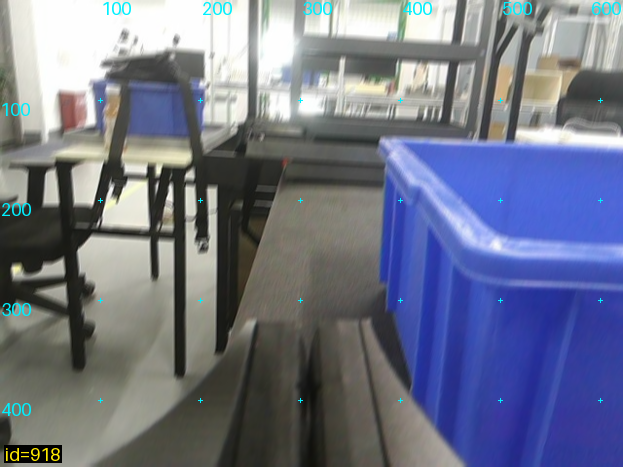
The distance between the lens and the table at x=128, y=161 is 1.4 meters.
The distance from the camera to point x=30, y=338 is 1.8 meters.
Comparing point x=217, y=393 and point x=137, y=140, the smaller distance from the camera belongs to point x=217, y=393.
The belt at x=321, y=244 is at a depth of 0.7 meters.
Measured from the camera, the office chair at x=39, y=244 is 1.5 meters away.
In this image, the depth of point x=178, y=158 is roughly 1.4 meters.
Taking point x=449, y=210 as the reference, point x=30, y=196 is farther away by 1.5 meters.
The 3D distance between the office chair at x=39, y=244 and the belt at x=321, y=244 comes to 1.2 meters.
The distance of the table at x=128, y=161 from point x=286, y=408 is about 1.4 meters.
